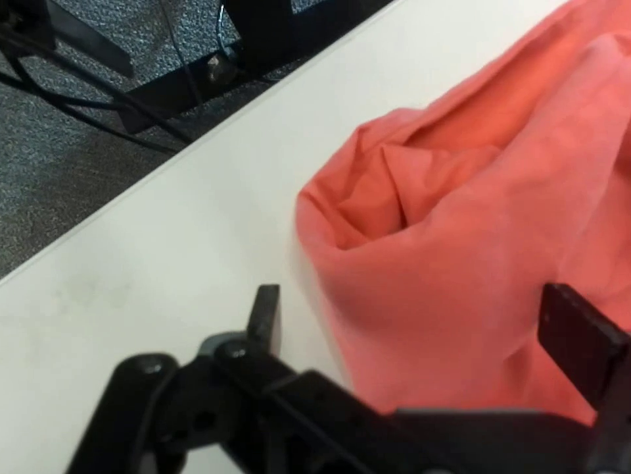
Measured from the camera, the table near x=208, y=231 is 215 millimetres away.
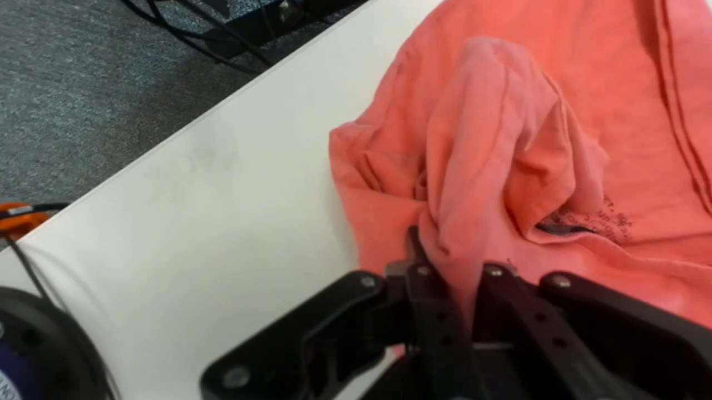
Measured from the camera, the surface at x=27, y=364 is 308 millimetres away.
